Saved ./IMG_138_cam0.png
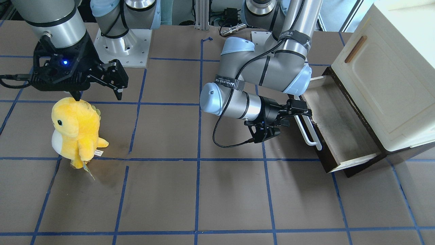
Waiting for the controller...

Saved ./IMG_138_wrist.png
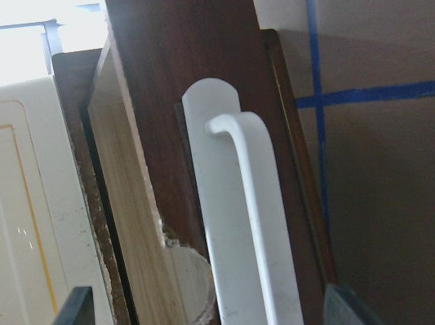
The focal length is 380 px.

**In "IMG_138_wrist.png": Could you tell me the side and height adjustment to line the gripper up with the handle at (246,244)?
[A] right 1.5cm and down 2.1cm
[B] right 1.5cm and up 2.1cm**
[B] right 1.5cm and up 2.1cm

